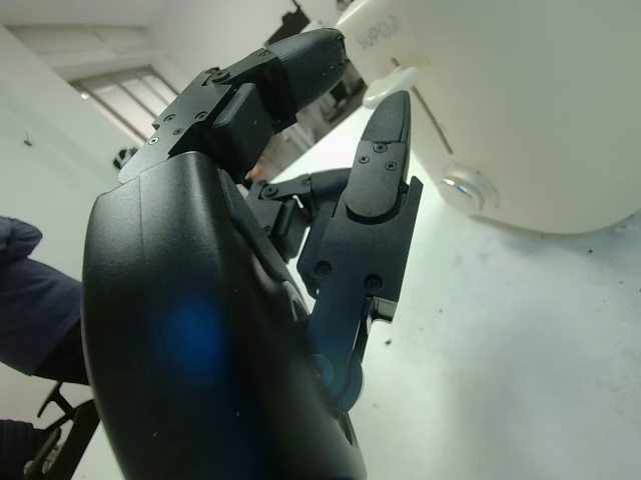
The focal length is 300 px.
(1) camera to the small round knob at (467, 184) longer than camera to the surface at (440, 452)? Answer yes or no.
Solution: yes
